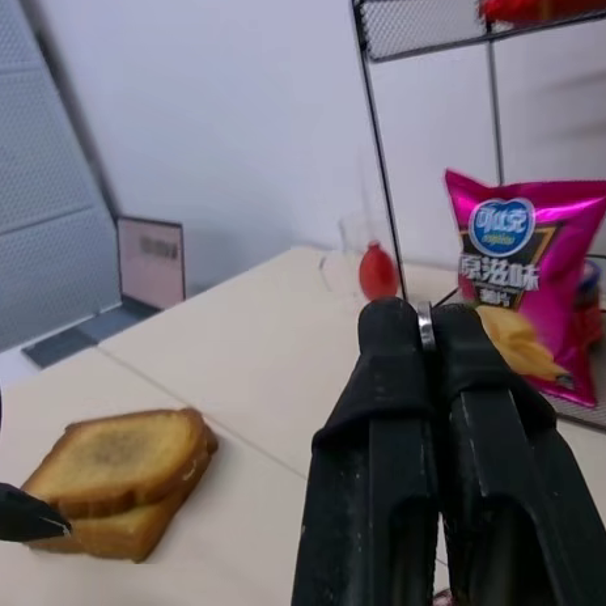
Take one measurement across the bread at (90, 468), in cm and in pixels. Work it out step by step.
Real span ≈ 14.0 cm
Edge pixels: (28, 479), (205, 450)
Span in pixels = √((205 - 28)² + (479 - 450)²) = 179 px
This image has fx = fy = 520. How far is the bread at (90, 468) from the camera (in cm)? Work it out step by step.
Distance = focal length × real span / span in pixels = 520 × 14.0 / 179 = 40.7 cm
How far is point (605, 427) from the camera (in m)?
0.390
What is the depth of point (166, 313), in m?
0.787
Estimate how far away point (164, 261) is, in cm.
110.6
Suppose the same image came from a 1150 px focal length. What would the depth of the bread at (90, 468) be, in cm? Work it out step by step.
Distance = focal length × real span / span in pixels = 1150 × 14.0 / 179 = 89.9 cm
